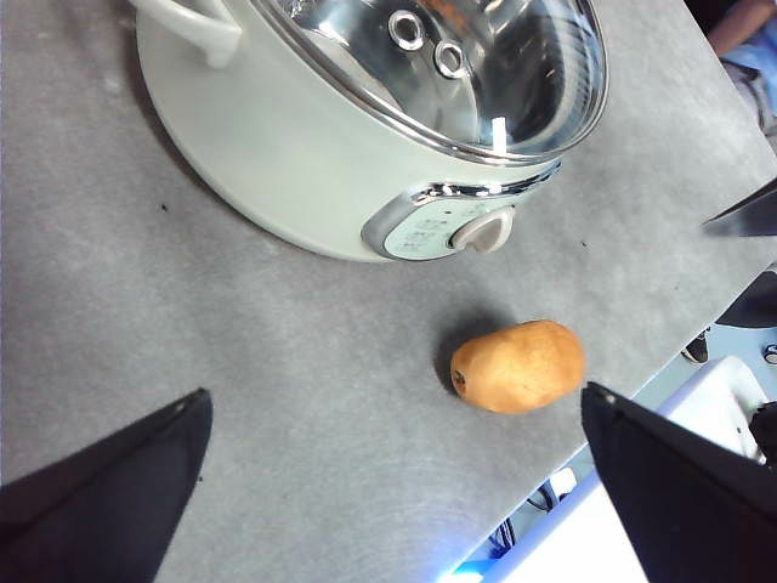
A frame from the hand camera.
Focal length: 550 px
Prompt: Lateral shift needed to align the end effector with the orange-brown potato (inches)? Roughly is fine. Spell it out.
Response: Three inches to the right.

Prompt: Should the end effector go left or right so it's aligned with the lid?
Response: Right.

Prompt: What's the approach distance from the fingertips to the lid (inches)? Roughly is fine. Spell it out.
Response: Twelve inches.

